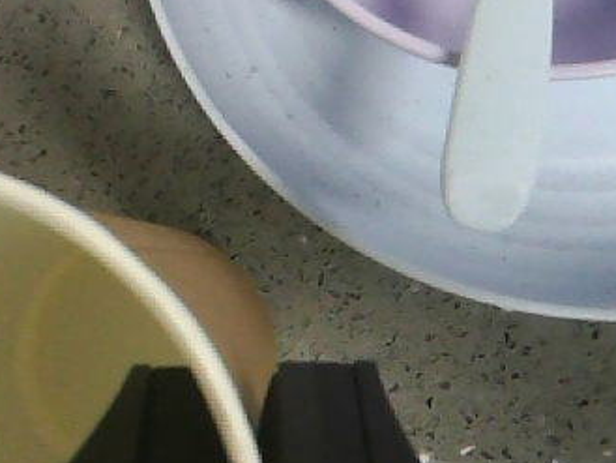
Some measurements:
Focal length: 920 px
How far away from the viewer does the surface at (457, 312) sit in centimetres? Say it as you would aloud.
twenty-five centimetres

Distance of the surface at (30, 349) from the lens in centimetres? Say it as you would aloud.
nineteen centimetres

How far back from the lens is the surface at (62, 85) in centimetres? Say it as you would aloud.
twenty-seven centimetres

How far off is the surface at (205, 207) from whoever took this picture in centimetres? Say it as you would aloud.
twenty-six centimetres

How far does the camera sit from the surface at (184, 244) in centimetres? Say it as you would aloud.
twenty-four centimetres

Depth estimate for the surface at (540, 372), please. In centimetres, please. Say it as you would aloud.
twenty-five centimetres

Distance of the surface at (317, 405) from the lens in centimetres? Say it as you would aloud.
ten centimetres

